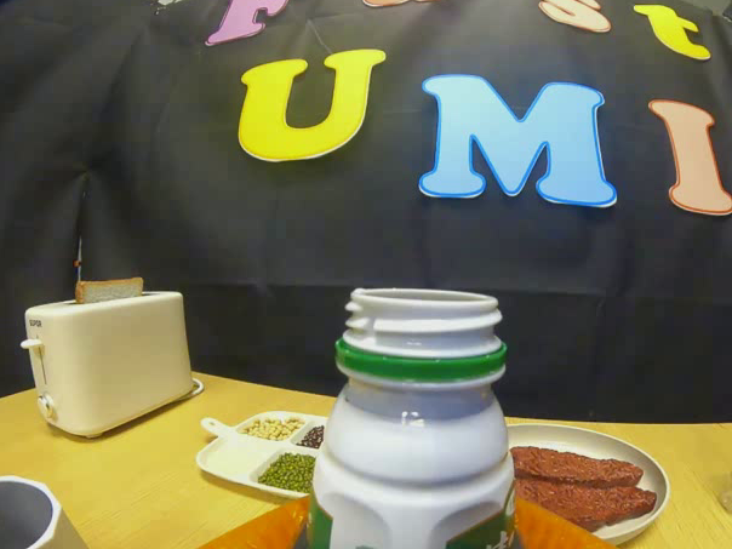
[INFO] camera range to the white juice bottle seen at (412, 496): 73 millimetres
[INFO] point (469, 249) z distance from camera: 640 millimetres
[INFO] the wooden table seen at (136, 496) range from camera: 241 millimetres
[INFO] the toaster seen at (109, 362) depth: 392 millimetres
[INFO] viewer distance to point (387, 175): 687 millimetres
[INFO] point (186, 129)/point (639, 462) closer to camera: point (639, 462)
[INFO] point (657, 206) depth: 552 millimetres
[INFO] proximity winner point (599, 108) vs point (303, 441): point (303, 441)
